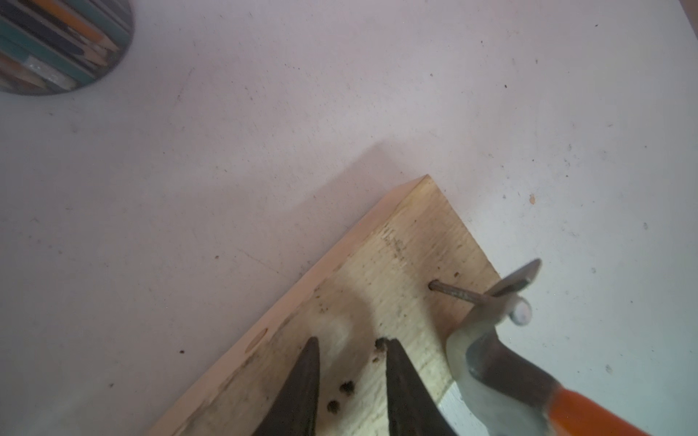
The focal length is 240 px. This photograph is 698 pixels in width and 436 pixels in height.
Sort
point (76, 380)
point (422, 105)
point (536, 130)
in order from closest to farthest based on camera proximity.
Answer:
point (76, 380), point (422, 105), point (536, 130)

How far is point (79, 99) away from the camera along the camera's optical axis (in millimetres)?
123

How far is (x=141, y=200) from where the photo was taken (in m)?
0.125

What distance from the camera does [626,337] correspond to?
18.9 cm

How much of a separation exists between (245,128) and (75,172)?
82mm

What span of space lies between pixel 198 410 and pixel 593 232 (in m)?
0.274

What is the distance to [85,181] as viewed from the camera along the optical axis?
0.120 m

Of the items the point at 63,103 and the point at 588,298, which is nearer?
the point at 63,103

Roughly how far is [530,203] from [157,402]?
0.252m

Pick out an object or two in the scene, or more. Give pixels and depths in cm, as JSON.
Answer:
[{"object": "wooden block", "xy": [377, 271], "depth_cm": 11.0}, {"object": "nail", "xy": [459, 293], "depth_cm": 10.7}]

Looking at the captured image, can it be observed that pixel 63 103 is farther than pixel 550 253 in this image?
No

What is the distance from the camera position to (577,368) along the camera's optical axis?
6.92 inches

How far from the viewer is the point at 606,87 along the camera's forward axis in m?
0.214

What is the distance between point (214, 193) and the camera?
133mm

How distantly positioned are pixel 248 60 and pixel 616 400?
1.111 feet

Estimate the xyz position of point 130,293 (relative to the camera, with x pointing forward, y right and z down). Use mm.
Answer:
(119, -108, 36)

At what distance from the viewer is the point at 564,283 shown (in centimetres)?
18.0

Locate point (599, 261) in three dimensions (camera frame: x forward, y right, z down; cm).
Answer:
(19.1, 19.5, 3.5)
